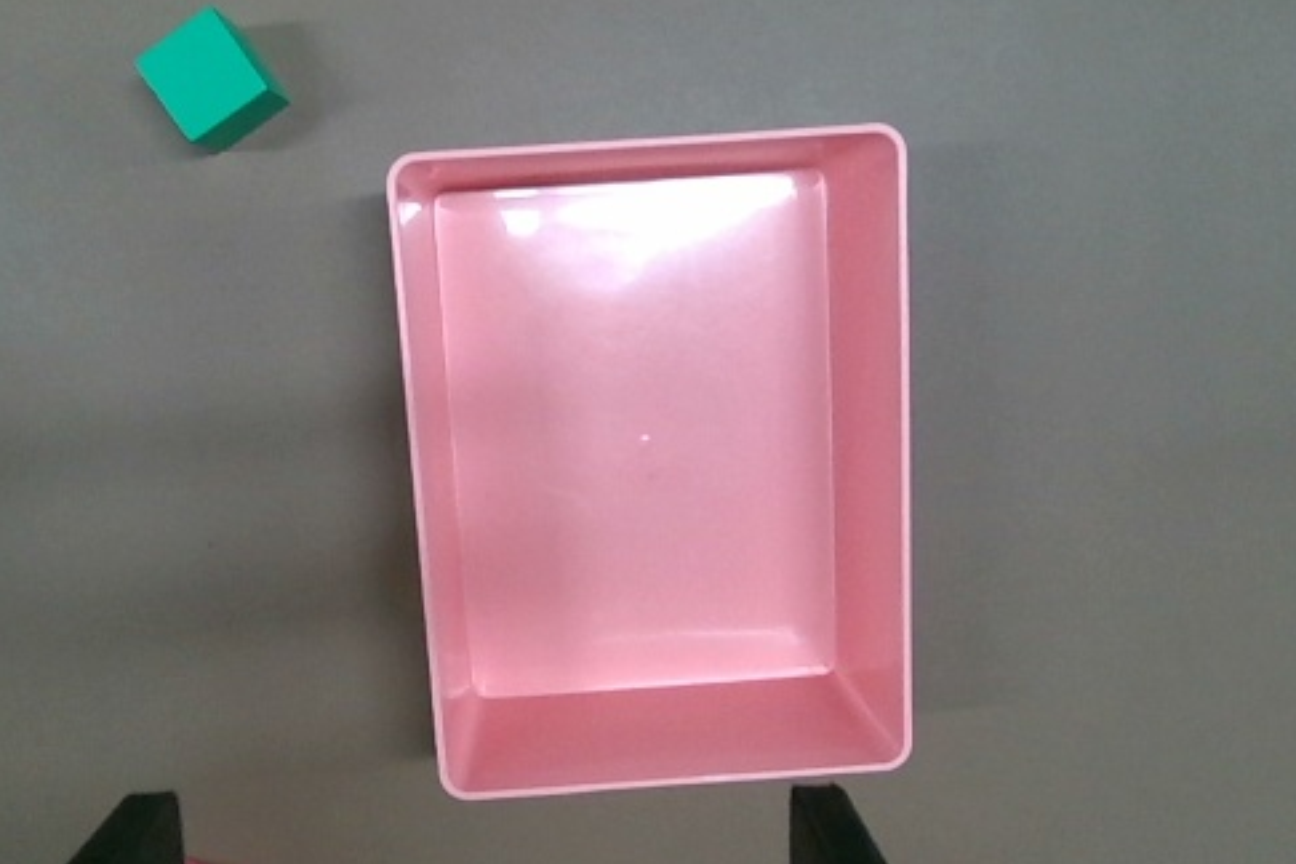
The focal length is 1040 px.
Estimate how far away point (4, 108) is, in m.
0.561
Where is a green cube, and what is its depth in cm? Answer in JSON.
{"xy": [209, 76], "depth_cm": 51.4}
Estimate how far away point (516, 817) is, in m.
0.635
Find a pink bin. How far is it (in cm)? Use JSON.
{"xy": [652, 329], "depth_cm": 58.5}
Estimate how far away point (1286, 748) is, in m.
0.633
